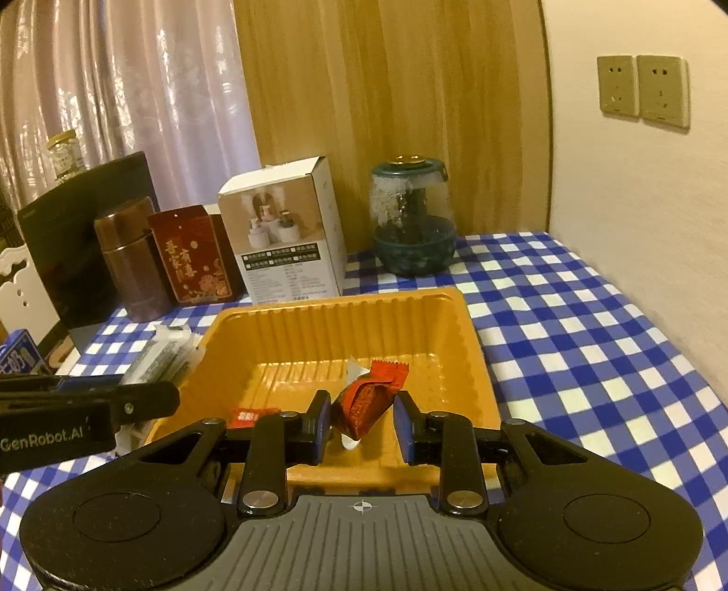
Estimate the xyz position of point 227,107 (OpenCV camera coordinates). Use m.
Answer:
(-0.548, -0.773, 1.189)

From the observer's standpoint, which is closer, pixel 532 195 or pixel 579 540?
pixel 579 540

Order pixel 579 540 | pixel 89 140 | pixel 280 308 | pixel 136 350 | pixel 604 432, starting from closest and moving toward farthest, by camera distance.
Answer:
pixel 579 540 < pixel 604 432 < pixel 280 308 < pixel 136 350 < pixel 89 140

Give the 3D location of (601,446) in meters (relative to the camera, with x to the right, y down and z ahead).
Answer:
(0.207, 0.127, 0.228)

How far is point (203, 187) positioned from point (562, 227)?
4.502 feet

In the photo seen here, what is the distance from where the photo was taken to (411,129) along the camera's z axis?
0.515m

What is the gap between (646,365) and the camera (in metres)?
0.289

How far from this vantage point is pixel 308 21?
0.411 metres

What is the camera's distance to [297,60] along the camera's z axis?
0.445 meters

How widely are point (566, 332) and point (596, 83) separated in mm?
375

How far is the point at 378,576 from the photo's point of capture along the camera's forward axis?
0.038m

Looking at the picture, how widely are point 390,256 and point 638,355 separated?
361 millimetres

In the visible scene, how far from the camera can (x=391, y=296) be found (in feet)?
1.182

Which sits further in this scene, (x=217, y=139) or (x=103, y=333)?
(x=217, y=139)

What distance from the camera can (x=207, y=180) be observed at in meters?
1.346

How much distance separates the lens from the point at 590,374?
0.985 feet

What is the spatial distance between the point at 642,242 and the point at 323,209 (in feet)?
1.437

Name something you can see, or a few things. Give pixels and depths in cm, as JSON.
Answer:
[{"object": "checkered desk", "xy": [571, 329], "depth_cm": 36.5}, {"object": "red snack packet", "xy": [365, 403], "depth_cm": 13.7}]
